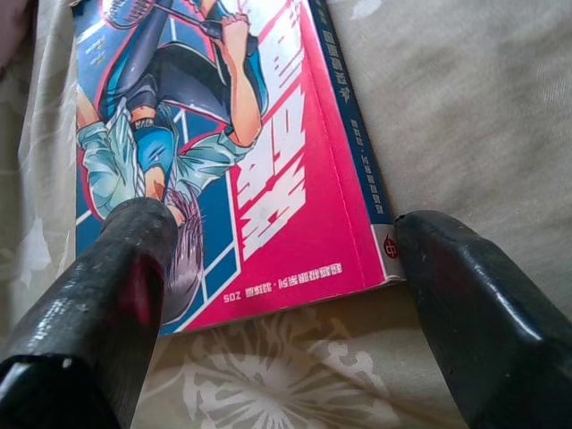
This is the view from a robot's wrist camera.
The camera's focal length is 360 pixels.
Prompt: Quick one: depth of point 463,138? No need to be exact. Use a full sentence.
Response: Along the camera's viewing axis, point 463,138 is 10 centimetres out.

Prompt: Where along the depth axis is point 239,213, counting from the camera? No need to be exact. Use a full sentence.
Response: Point 239,213 is at a depth of 13 centimetres.

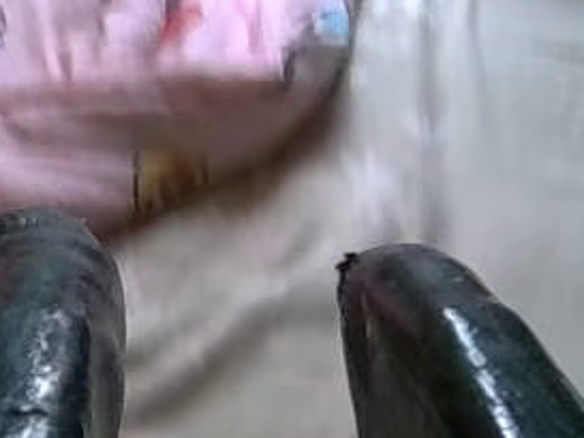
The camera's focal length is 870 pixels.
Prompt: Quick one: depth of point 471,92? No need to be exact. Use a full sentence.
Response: Along the camera's viewing axis, point 471,92 is 75 centimetres out.

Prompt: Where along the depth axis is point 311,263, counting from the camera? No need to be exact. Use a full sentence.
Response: Point 311,263 is at a depth of 55 centimetres.

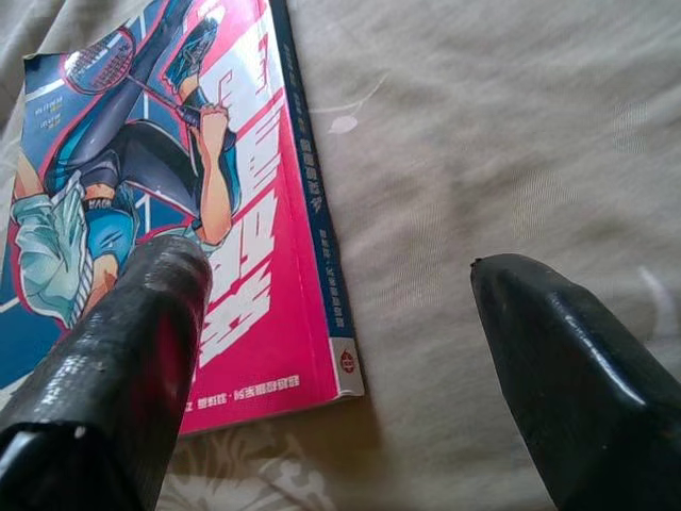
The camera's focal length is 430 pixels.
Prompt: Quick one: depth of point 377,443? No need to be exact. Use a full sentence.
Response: Along the camera's viewing axis, point 377,443 is 12 centimetres out.

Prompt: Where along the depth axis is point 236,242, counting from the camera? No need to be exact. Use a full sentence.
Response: Point 236,242 is at a depth of 15 centimetres.

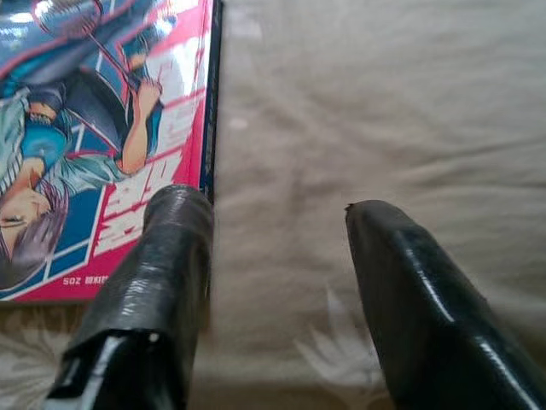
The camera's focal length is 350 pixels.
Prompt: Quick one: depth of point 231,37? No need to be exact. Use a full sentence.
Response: Along the camera's viewing axis, point 231,37 is 21 centimetres out.

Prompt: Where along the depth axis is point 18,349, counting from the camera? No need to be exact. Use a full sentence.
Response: Point 18,349 is at a depth of 15 centimetres.

